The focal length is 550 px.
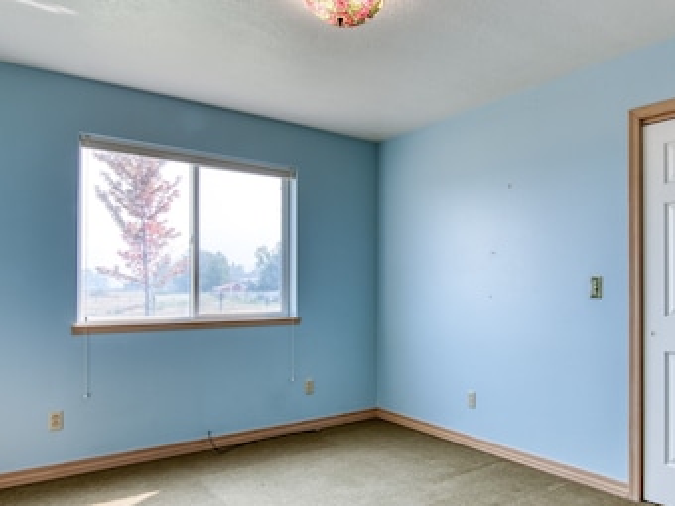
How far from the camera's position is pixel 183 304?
386cm

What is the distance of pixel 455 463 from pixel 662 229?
187 centimetres

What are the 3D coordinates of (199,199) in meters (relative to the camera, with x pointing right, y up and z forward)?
(-0.95, 0.36, 3.96)

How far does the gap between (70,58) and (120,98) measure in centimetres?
44

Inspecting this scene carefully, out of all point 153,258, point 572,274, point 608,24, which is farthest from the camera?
point 153,258

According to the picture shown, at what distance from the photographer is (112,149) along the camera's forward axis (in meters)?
3.68

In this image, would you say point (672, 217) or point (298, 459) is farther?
point (298, 459)

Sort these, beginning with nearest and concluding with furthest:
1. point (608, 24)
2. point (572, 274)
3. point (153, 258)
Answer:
point (608, 24) < point (572, 274) < point (153, 258)

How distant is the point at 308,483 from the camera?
3.11 metres

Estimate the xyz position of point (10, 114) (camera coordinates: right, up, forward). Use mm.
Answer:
(-1846, 775, 3366)

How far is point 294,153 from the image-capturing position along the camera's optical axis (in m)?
4.39

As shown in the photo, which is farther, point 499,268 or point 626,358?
point 499,268

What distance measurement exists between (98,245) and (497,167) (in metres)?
2.65

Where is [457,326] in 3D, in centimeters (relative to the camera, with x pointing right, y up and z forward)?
(90, -55, 396)

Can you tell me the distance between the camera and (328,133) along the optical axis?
4.59m

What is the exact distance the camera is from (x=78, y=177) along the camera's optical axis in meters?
3.52

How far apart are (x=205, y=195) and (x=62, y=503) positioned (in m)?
2.10

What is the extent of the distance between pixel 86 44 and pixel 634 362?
132 inches

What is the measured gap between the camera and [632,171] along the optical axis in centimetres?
288

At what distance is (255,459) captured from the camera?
3586 millimetres

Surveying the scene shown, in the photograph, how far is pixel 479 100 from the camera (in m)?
3.74

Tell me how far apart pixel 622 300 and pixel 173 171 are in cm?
297

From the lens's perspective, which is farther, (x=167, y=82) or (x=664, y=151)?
(x=167, y=82)
